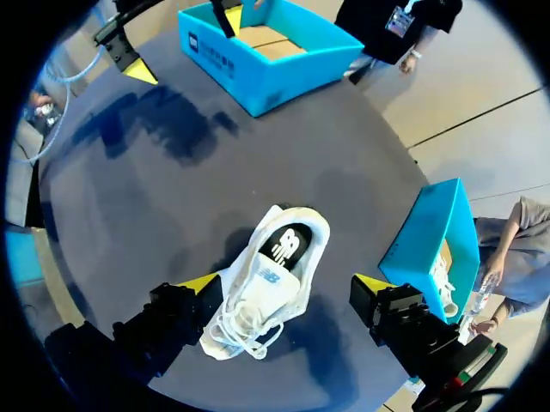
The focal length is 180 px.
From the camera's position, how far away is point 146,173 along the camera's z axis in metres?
0.253

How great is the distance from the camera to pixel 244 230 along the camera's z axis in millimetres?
293

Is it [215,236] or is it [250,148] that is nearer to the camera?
[215,236]

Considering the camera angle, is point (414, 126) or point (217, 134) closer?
point (217, 134)

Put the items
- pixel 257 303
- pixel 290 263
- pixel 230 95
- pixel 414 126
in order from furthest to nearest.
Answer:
pixel 414 126, pixel 230 95, pixel 290 263, pixel 257 303

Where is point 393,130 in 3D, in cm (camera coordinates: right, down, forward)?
(31.3, -23.8, 43.2)

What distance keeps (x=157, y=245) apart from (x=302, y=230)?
24.6cm

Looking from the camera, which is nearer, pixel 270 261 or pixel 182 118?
pixel 270 261

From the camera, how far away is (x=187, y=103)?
285 mm

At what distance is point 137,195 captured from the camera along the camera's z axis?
24.4cm

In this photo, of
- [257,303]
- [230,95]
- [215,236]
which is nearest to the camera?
[257,303]

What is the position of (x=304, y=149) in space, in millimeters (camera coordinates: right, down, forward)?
(34, -120, 340)

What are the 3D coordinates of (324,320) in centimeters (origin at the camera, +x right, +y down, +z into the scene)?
(7.4, 22.1, 31.1)

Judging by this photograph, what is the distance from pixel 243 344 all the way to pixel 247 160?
0.953 ft

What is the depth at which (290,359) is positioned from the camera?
282mm

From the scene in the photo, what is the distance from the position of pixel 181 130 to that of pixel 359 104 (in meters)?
0.441

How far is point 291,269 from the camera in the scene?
254mm

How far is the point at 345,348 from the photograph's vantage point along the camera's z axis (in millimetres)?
316

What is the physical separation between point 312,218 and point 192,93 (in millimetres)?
358

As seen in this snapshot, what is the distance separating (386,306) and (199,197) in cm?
29.5

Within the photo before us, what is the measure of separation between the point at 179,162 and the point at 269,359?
414 millimetres

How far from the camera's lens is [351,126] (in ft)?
1.257

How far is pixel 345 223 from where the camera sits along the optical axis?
0.345 m
